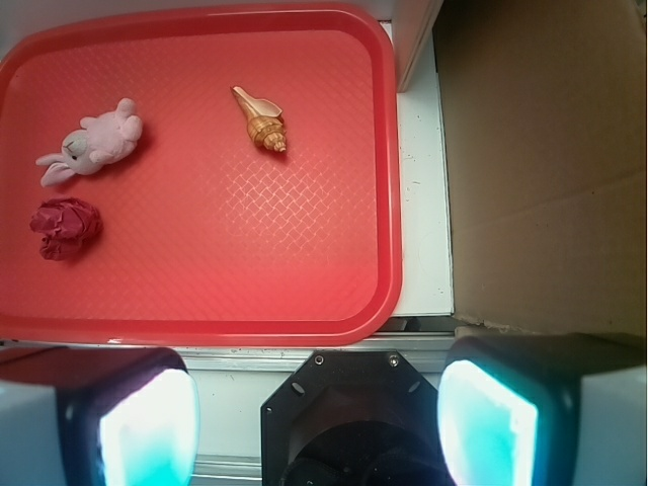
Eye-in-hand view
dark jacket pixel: not visible
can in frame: no
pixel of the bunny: (93, 145)
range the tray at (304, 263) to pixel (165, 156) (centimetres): 16.0
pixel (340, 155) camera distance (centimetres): 29.7
